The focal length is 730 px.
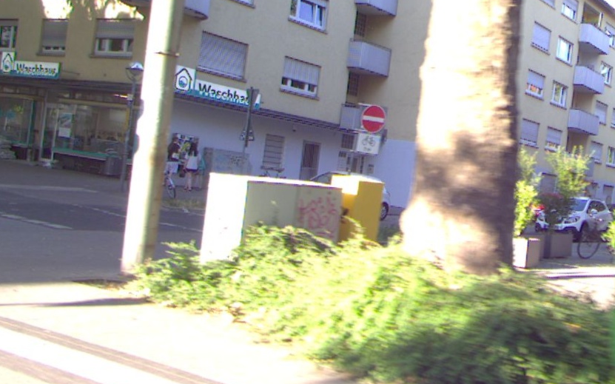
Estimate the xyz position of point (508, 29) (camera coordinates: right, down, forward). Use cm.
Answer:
(145, -114, 513)

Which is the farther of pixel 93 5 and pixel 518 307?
pixel 93 5

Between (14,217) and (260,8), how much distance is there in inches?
673

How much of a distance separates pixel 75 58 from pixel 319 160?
9.99 metres

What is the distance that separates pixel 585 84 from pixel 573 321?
43.6m

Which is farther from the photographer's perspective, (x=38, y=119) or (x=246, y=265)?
(x=38, y=119)

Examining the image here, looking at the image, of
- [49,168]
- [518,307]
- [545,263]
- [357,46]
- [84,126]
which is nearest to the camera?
[518,307]

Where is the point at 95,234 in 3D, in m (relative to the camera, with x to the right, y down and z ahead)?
(-3.25, 0.66, 12.67)

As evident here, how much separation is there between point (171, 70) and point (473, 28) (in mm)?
4312

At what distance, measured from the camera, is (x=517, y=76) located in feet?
17.0

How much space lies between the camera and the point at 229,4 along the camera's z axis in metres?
28.3

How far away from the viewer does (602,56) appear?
47.7 meters

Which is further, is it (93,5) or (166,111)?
(93,5)

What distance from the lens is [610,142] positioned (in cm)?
5050

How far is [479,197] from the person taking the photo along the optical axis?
4944mm

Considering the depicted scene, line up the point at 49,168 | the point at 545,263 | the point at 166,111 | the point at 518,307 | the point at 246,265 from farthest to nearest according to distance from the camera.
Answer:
the point at 49,168
the point at 545,263
the point at 166,111
the point at 246,265
the point at 518,307

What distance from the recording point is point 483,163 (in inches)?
195

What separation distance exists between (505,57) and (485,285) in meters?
1.61

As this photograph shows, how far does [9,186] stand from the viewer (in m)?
21.2

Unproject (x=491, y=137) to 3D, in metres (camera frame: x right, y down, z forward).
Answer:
(1.28, -0.37, 4.98)

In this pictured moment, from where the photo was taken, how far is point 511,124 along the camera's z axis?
199 inches

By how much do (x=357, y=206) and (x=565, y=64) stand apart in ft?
128

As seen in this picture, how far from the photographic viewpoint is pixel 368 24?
116ft
